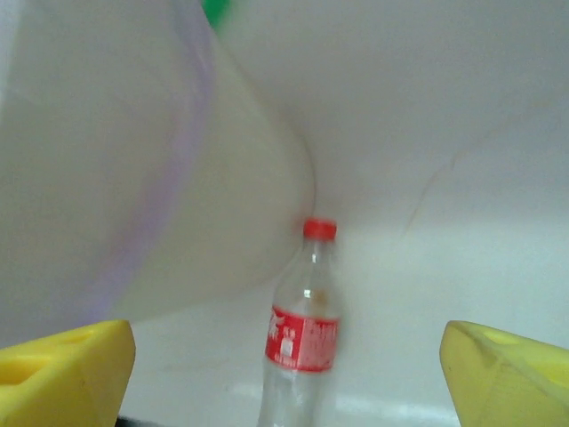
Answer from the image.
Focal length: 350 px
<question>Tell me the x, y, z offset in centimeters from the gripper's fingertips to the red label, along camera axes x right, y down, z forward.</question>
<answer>(1.3, 7.2, 19.1)</answer>
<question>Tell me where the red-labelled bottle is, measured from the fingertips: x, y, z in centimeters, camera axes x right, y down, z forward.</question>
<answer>(1.7, 5.1, 19.4)</answer>
